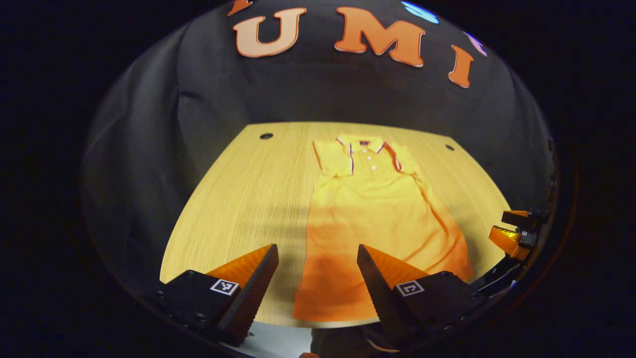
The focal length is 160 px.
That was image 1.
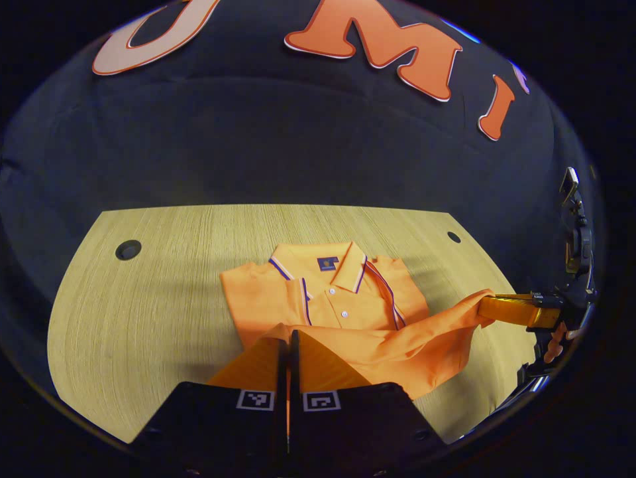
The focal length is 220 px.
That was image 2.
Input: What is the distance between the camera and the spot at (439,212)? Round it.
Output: ~69 cm
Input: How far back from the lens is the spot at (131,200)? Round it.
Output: ~34 cm
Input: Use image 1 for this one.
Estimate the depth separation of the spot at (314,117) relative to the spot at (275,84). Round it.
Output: ~13 cm
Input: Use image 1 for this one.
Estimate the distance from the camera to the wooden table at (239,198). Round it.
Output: ~27 cm
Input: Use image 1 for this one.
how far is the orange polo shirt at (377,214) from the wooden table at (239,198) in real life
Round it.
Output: ~25 cm
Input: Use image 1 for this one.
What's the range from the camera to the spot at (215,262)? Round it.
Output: ~17 cm
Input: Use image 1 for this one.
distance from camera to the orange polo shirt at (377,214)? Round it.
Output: ~25 cm
